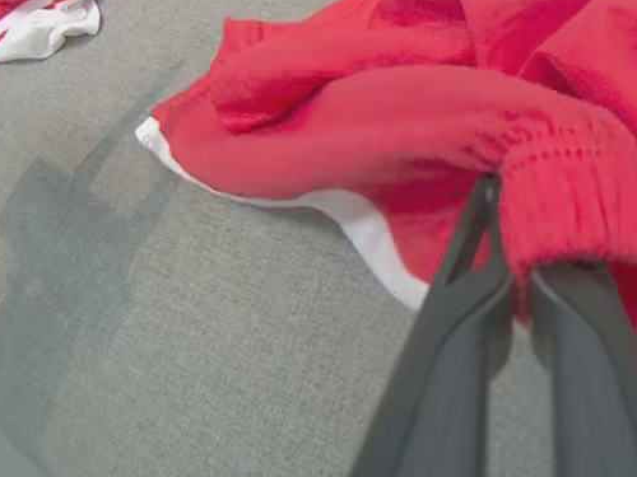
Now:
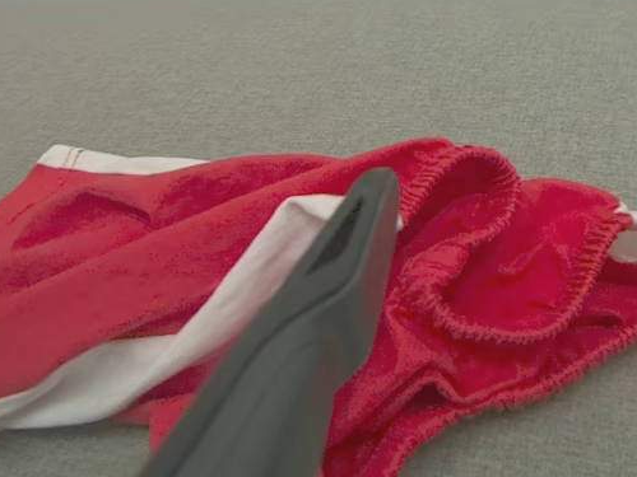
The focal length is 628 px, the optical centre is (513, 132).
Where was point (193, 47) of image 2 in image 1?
out of view
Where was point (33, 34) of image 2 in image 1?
out of view
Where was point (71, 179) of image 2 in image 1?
out of view
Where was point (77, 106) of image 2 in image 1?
out of view
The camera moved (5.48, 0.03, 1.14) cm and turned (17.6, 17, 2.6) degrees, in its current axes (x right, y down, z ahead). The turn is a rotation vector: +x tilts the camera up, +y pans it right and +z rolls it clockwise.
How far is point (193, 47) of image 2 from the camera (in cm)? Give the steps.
In image 1: out of view, so can't triangulate
Depth ≈ 39.1 cm
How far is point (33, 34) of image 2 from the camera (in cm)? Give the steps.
In image 1: out of view, so can't triangulate
Depth ≈ 44.9 cm
